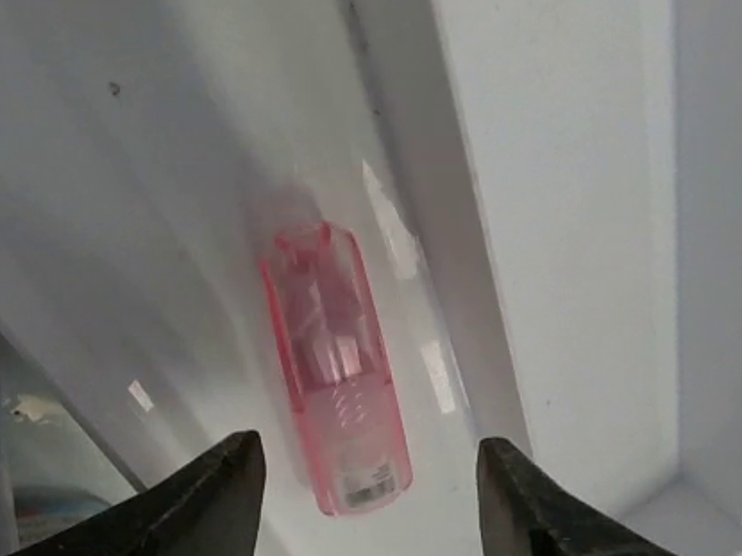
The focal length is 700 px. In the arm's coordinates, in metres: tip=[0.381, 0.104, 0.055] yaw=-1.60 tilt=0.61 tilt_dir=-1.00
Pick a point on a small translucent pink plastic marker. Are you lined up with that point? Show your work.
Small translucent pink plastic marker: at (328, 336)
Spot straight below the gripper: (331, 409)
Gap right in the picture ≈ 0.001 m
Gap up in the picture ≈ 0.018 m
Picture right, in the arm's axes = (cos(yaw), sin(yaw)) = (cos(-1.60), sin(-1.60)) = (-0.029, -1.000)
Picture up, in the arm's axes = (-sin(yaw), cos(yaw)) = (1.000, -0.029)
Move = gap right · picture right + gap up · picture up = 0.001 · (-0.029, -1.000) + 0.018 · (1.000, -0.029) = (0.018, -0.002) m
Target = tip + move = (0.381, 0.104) + (0.018, -0.002) = (0.399, 0.102) m
Length of the move = √(0.018² + (-0.002)²) = 0.018 m
Lined up (within 0.02 m)? 0.018 < 0.02, so yes
